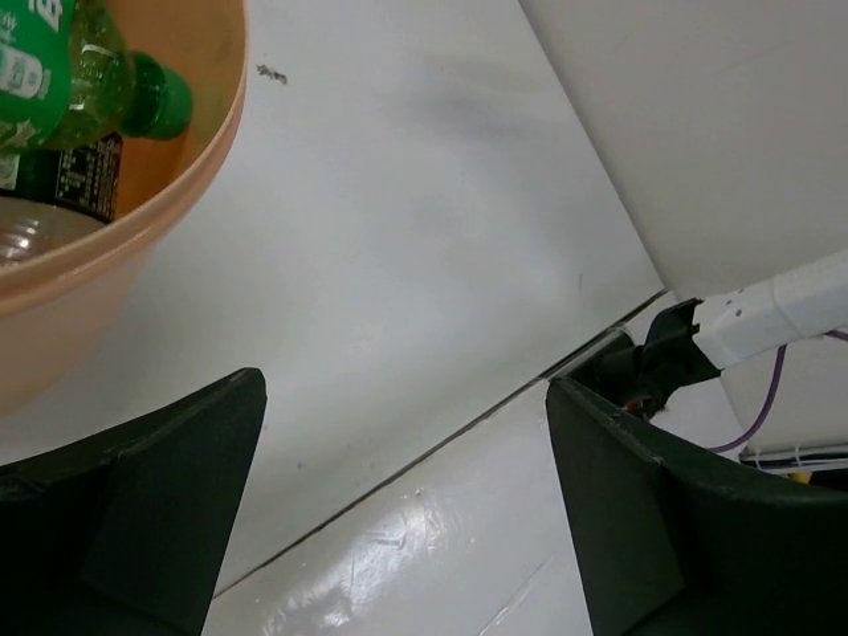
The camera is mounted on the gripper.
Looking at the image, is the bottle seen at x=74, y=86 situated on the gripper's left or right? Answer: left
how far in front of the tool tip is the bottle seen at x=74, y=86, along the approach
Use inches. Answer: 3.0
